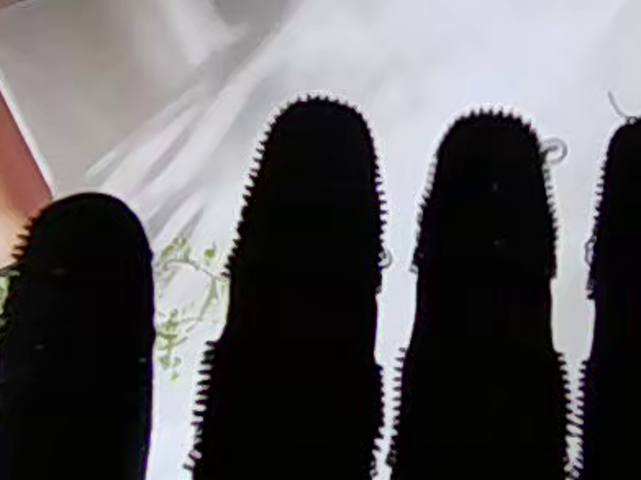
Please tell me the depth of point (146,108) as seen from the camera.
633 millimeters
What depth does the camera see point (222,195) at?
647 millimeters
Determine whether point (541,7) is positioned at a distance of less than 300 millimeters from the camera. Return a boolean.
false
